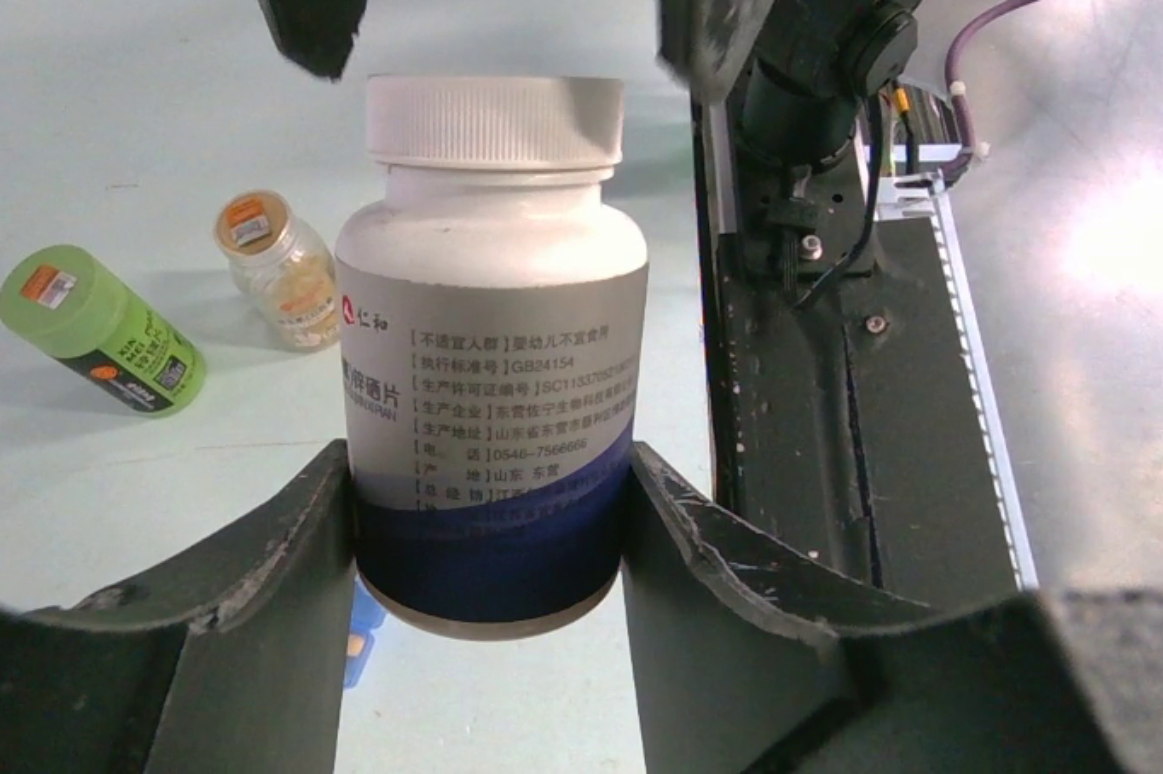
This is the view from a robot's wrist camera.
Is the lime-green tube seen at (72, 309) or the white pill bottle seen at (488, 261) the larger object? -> the lime-green tube
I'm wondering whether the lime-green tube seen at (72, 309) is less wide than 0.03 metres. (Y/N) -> N
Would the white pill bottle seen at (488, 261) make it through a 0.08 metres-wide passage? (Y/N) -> Y
